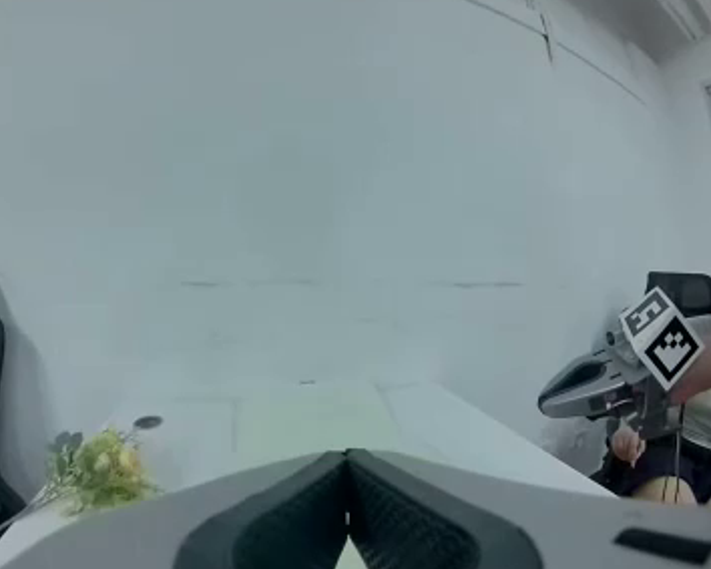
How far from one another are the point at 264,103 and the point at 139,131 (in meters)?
0.340

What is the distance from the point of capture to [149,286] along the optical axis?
0.672 meters

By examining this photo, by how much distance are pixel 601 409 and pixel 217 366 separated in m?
0.787

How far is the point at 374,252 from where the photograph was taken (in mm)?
829

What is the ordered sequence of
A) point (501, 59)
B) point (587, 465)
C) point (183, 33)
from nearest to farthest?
point (183, 33)
point (501, 59)
point (587, 465)

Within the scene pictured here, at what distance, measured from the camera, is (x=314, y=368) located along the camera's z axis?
2.626ft

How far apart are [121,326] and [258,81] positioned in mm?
749

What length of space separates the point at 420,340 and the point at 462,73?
89.7 cm

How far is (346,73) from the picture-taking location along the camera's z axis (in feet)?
2.559

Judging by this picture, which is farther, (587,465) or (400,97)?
(587,465)

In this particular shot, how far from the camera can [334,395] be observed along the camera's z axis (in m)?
0.772

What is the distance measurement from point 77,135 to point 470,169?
115.4 cm

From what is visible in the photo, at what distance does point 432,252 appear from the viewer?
880 millimetres

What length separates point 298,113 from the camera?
750 mm

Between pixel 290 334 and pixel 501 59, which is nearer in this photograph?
pixel 290 334

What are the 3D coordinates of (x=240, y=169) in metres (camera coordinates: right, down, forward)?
(-0.292, -0.296, 0.718)

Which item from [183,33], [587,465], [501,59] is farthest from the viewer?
[587,465]

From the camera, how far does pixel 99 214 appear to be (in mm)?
623

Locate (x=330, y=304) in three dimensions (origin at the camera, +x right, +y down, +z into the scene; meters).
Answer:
(-0.067, 0.054, 0.803)

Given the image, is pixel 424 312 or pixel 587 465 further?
pixel 587 465

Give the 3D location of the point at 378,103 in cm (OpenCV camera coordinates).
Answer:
(7.1, -52.6, 81.1)

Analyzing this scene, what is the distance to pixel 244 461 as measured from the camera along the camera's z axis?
47.9 centimetres

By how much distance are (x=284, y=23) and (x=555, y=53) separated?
45.34 inches
